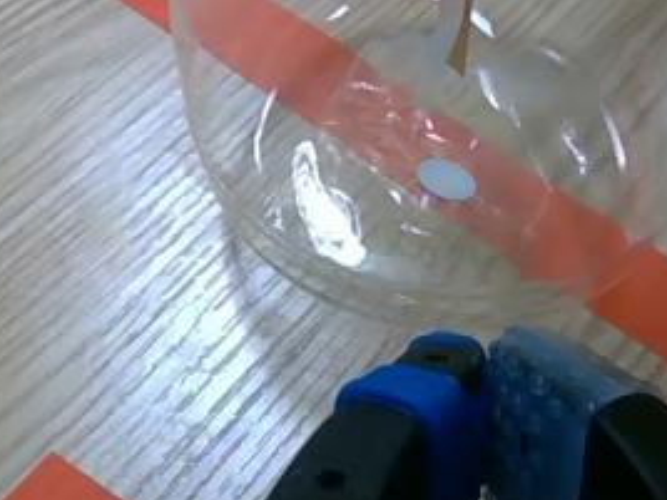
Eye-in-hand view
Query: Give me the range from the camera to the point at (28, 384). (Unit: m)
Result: 0.175 m
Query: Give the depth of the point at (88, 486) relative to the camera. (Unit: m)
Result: 0.164 m
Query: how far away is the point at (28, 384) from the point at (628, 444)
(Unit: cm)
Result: 11.8 cm
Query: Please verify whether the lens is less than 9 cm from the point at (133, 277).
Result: No
